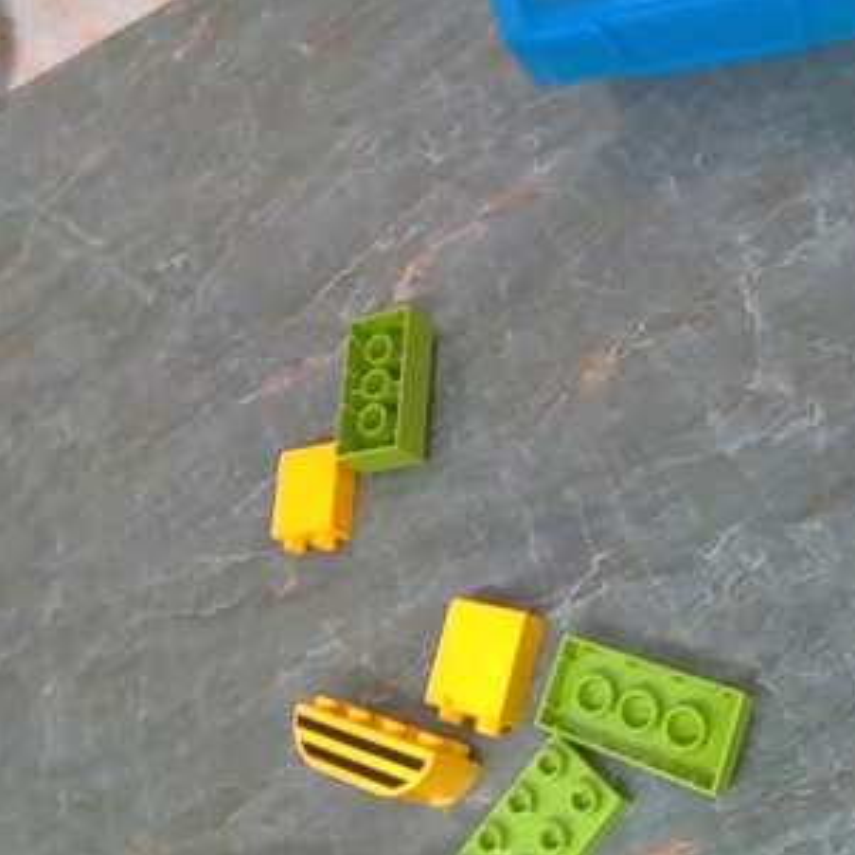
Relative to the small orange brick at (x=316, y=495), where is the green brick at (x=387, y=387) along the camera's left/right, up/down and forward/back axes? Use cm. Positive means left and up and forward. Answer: [-2.9, +4.5, -1.1]
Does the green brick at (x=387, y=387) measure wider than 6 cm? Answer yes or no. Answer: No.
